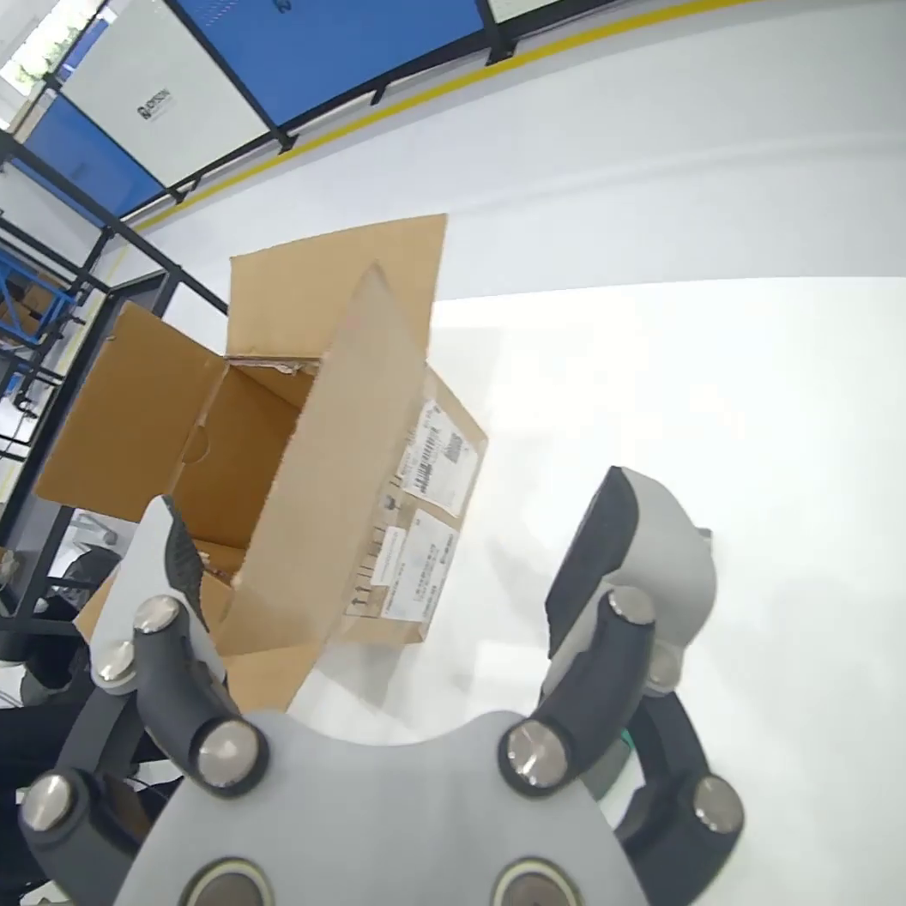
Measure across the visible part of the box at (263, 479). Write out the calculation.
True span ≈ 42.5 cm
Edge pixels: (97, 511), (484, 437)
Apparent span = √((484 − 97)² + (511 − 437)²) = 394 px
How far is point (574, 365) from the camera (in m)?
0.44
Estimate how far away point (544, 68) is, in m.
1.65
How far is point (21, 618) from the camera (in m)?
0.69
